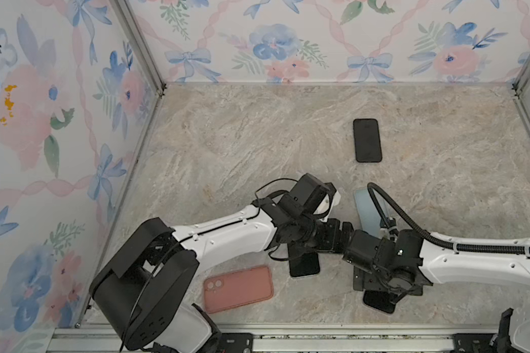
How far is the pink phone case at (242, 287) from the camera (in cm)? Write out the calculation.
Physical size ≈ 13.4 cm
Opposite edges: (212, 295), (272, 279)
Apparent size = √((272 - 212)² + (295 - 279)²) = 62 px
Focal length ≈ 380 px
Depth = focal length × physical size / apparent size = 380 × 13.4 / 62 = 82.1 cm
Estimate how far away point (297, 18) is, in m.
1.077
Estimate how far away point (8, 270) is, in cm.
65.8
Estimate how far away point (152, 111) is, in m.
1.231
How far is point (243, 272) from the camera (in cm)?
86.2
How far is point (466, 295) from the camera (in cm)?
83.3
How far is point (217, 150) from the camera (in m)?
1.073
